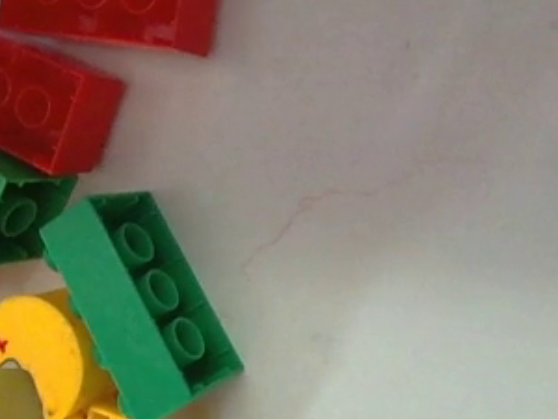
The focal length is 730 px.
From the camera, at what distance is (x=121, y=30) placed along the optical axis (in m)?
0.216

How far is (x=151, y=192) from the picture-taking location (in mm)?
240

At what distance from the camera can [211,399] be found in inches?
9.28

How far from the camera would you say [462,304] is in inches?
7.95

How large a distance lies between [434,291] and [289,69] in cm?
7.8

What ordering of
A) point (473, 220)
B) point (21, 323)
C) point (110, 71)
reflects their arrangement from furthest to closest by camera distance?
point (110, 71) > point (21, 323) > point (473, 220)

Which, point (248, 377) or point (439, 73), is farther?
point (248, 377)

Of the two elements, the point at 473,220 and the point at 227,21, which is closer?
the point at 473,220

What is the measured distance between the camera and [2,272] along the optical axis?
0.871ft

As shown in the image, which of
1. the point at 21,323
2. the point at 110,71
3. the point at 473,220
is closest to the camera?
the point at 473,220

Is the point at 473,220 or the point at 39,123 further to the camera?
the point at 39,123

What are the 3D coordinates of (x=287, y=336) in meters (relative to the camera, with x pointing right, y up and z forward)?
(0.003, -0.038, 0.224)

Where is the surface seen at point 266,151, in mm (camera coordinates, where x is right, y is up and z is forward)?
(-3, 18, 223)

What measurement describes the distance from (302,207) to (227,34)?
0.058 meters

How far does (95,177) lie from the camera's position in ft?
0.813

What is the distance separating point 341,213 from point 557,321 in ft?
0.221

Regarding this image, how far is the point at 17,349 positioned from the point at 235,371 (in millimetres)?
62

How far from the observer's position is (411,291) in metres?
0.208

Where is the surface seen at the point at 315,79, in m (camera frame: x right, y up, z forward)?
(0.011, 0.039, 0.215)

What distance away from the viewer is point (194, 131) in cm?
23.3

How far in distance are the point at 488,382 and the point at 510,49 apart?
0.302 ft

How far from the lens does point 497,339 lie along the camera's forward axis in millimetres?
199

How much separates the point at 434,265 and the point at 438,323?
1.6 centimetres
